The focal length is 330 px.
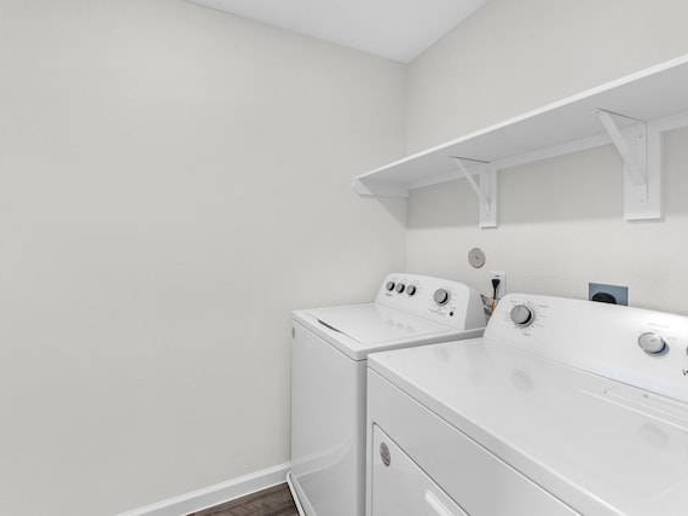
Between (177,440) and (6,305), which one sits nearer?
(6,305)

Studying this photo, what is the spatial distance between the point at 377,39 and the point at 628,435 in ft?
6.24

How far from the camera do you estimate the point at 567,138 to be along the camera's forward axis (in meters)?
1.15

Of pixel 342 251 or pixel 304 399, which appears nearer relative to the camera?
pixel 304 399

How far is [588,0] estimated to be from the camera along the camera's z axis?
1142mm

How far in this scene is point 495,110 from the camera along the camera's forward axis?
58.0 inches

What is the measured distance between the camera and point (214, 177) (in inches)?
59.8

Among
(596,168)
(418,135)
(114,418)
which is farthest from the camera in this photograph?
(418,135)

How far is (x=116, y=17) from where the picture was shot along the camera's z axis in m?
1.34

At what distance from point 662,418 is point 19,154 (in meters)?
2.05

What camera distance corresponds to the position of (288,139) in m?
1.67

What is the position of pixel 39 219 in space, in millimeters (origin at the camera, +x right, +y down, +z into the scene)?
(-1171, -148, 1225)

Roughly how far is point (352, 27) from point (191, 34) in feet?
2.53

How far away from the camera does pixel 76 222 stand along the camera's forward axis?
4.20 ft

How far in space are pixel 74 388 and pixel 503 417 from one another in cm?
154

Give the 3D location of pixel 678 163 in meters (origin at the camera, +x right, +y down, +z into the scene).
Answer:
(0.92, -0.26, 0.95)

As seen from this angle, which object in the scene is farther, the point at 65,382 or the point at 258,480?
the point at 258,480

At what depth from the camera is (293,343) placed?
1.63 meters

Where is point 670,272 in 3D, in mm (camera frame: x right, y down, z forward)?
(915, 41, 967)

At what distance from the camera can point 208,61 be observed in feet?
4.92

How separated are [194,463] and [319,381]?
2.57 ft

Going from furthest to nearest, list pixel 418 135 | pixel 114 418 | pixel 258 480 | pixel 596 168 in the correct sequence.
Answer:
pixel 418 135, pixel 258 480, pixel 114 418, pixel 596 168

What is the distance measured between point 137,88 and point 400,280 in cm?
149
